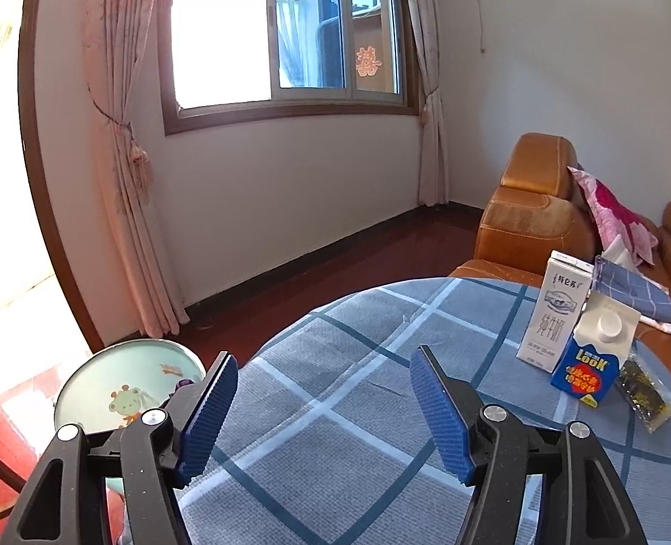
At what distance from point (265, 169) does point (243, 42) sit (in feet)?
2.13

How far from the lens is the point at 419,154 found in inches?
92.43

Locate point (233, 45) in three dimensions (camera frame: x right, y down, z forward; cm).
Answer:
(-45.0, -103.3, 111.3)

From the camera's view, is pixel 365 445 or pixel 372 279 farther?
pixel 372 279

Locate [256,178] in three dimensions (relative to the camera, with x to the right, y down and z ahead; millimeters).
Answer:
(-366, -440, 1397)

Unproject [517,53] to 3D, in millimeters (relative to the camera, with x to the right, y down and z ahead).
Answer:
(1417, -1669, 1685)

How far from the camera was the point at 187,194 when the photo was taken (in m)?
1.17

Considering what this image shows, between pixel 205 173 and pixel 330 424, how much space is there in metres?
1.21

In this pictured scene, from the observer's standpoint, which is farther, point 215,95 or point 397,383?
point 215,95

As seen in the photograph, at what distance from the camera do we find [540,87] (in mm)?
1703

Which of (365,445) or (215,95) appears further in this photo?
(215,95)

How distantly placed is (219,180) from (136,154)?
44.5cm

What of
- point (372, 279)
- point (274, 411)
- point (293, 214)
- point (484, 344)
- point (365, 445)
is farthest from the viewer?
point (372, 279)

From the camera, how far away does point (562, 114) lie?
5.515ft

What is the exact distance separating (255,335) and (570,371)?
1.27m

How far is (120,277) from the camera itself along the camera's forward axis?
3.342ft

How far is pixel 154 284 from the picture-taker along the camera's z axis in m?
1.03

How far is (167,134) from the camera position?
3.320 ft

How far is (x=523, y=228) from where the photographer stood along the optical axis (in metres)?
0.95

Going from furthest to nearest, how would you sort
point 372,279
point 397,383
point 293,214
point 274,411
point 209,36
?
1. point 372,279
2. point 293,214
3. point 209,36
4. point 397,383
5. point 274,411

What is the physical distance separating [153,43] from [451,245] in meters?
2.12

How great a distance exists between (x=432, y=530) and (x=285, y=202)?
1.54m

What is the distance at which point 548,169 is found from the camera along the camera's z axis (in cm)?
105.2
